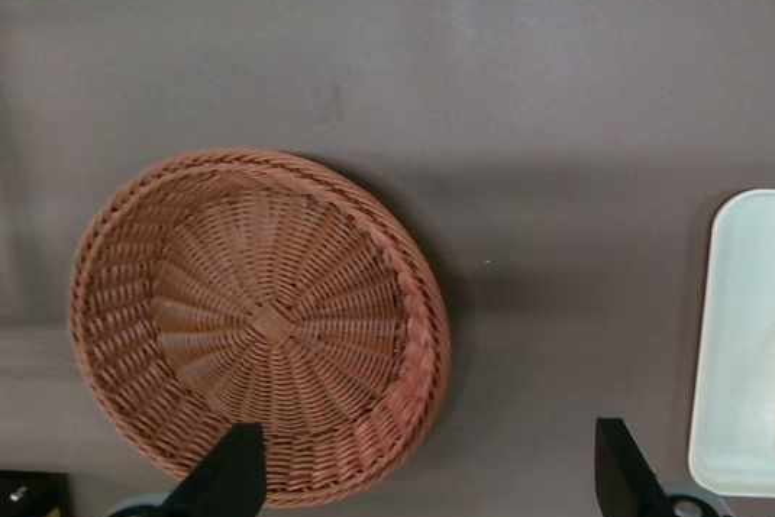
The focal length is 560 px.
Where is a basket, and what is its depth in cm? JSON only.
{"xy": [249, 290], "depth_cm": 46.8}
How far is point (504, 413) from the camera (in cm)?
48.7
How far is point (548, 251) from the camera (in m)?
0.453
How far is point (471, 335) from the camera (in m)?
0.473
